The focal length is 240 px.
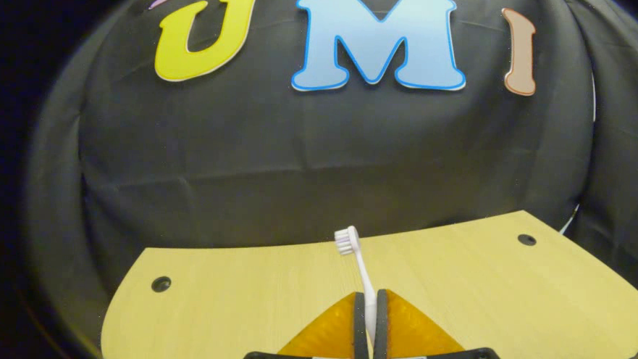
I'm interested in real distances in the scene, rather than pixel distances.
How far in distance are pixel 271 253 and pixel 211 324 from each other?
0.248 metres

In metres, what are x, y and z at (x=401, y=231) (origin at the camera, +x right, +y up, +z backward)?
(0.198, -0.144, -0.516)

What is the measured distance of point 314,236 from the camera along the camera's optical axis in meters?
0.523

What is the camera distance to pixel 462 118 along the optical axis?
1.412 feet

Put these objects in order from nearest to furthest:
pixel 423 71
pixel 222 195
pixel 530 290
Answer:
pixel 530 290 < pixel 423 71 < pixel 222 195

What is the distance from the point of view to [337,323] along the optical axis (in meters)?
0.093

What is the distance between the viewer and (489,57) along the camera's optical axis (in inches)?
14.40

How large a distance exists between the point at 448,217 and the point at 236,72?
26.24 inches

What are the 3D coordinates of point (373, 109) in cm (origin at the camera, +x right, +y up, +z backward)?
(11.1, 17.3, -46.2)

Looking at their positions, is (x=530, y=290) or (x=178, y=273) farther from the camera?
(x=178, y=273)

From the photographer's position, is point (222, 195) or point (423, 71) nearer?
point (423, 71)

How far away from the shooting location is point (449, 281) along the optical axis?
1.118 ft

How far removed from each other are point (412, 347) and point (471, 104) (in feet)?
1.784

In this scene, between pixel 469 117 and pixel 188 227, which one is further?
pixel 188 227

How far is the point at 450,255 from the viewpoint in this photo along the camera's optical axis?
405 mm

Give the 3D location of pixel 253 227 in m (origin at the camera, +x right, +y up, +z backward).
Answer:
(-0.160, -0.126, -0.525)

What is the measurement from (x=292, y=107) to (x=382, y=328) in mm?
479

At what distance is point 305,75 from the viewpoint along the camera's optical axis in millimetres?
466

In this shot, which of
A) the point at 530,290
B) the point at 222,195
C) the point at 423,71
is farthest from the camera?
the point at 222,195

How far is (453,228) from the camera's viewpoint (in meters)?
0.494

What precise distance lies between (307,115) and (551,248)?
70.6cm

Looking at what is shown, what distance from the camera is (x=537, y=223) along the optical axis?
42.6 cm

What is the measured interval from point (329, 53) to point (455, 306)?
627 mm
